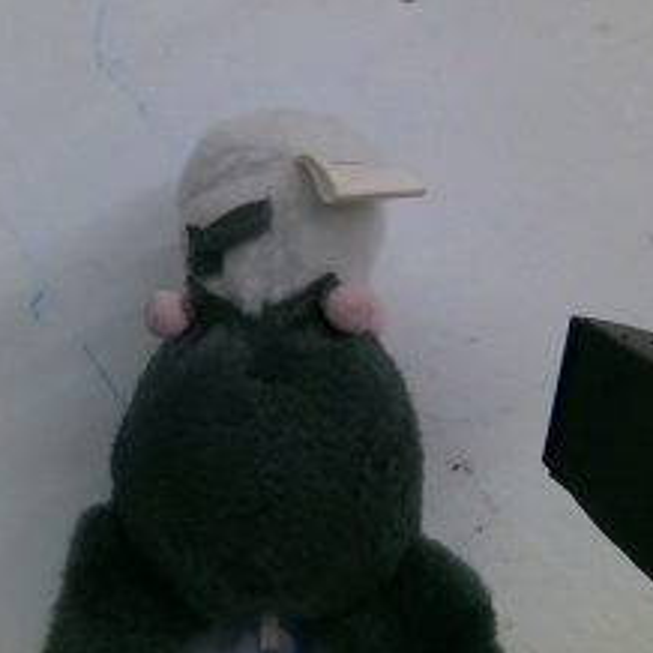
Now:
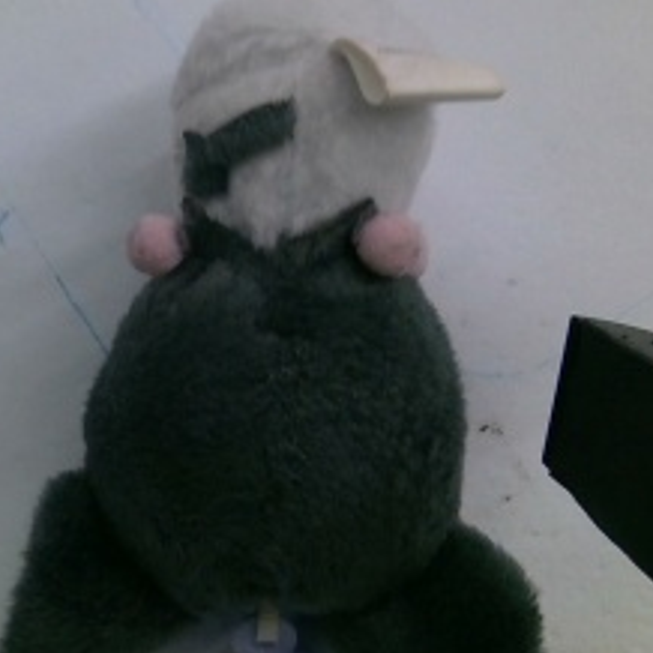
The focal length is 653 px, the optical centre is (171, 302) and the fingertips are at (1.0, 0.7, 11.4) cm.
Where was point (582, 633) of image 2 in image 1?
[554, 650]
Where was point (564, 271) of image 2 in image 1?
[518, 328]
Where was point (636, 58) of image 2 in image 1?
[564, 152]
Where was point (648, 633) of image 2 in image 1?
[613, 649]
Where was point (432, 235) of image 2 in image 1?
[392, 301]
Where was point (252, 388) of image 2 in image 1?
[244, 423]
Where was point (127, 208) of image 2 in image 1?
[142, 286]
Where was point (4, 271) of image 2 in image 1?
[39, 341]
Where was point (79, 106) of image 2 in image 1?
[100, 204]
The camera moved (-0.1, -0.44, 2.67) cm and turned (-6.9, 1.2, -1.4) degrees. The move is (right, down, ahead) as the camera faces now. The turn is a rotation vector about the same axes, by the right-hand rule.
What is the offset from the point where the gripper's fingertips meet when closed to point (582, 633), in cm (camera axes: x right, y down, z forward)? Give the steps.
Match in image 1: (554, 650)
Lens distortion: small
Corrected for the turn = (554, 650) rotated by (6.9, -1.2, 1.4) degrees = (509, 560)
Shift in x = 509 − 582 = -73 px
Pixels from centre = 509 − 171 = 338 px
Depth = (focal length × move right − pixels from centre × move ahead) / shift = (653 × (-0.1) − 338 × 2.67) / (-73) = (-65.3 − 902.46) / (-73) = -967.76 / (-73) = 13.3 cm
Right of the camera = (x − centre x) × depth / focal length = (582 − 171) × 13.3 / 653 = 8.4 cm
Down from the camera = (y − centre y) × depth / focal length = (633 − 302) × 13.3 / 653 = 6.7 cm
Offset = (right, down, depth) − fingertips = (8.4, 6.7, 13.3) − (1.0, 0.7, 11.4) = (7.4, 6.0, 1.9) cm
Would the fingertips close on that exact spot? no
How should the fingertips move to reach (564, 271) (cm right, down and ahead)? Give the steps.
Match in image 1: (518, 328)
Lens distortion: small
Corrected for the turn = (518, 328) rotated by (6.9, -1.2, 1.4) degrees = (501, 258)
Shift in x = 501 − 564 = -63 px
Pixels from centre = 501 − 171 = 330 px
Depth = (focal length × move right − pixels from centre × move ahead) / shift = (653 × (-0.1) − 330 × 2.67) / (-63) = (-65.3 − 881.1) / (-63) = -946.4 / (-63) = 15.0 cm
Right of the camera = (x − centre x) × depth / focal length = (564 − 171) × 15.0 / 653 = 9.0 cm
Down from the camera = (y − centre y) × depth / focal length = (271 − 302) × 15.0 / 653 = -0.7 cm
Offset = (right, down, depth) − fingertips = (9.0, -0.7, 15.0) − (1.0, 0.7, 11.4) = (8.0, -1.4, 3.6) cm
Would the fingertips close on that exact spot? no
